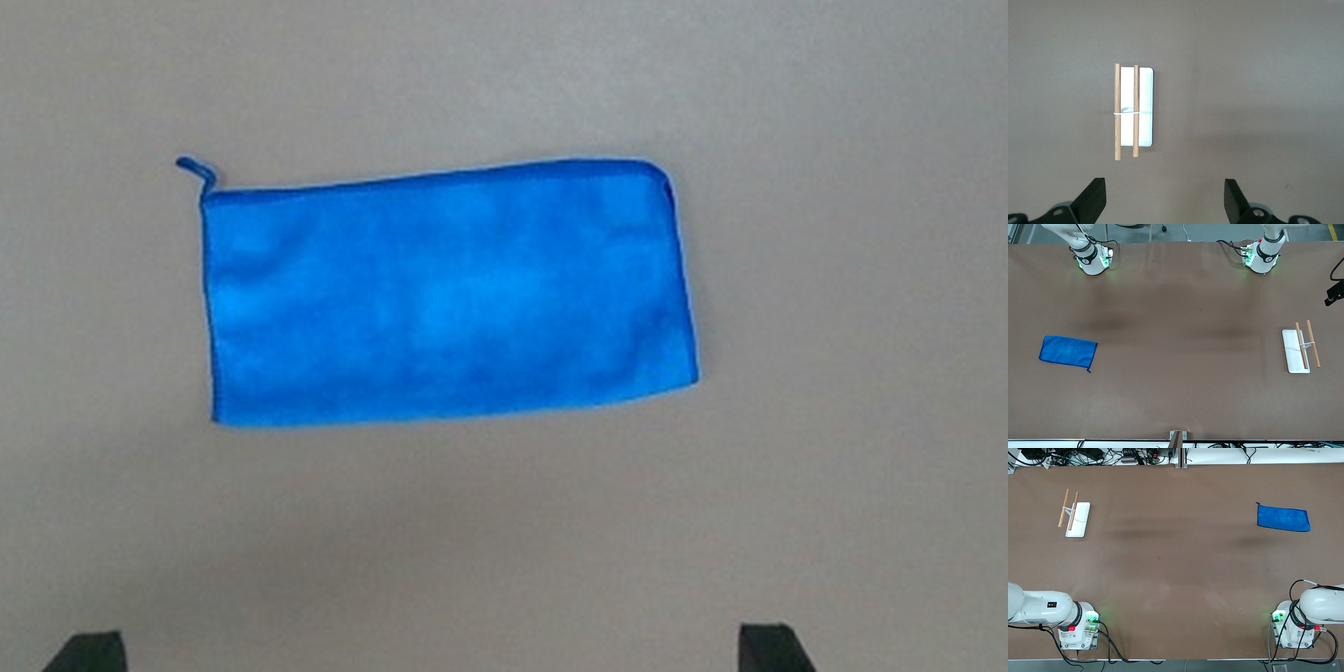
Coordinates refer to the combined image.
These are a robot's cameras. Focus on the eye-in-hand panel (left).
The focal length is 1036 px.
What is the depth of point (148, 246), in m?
0.639
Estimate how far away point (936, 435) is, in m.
0.649
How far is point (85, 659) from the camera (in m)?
0.137
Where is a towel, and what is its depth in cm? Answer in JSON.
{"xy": [447, 297], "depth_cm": 64.0}
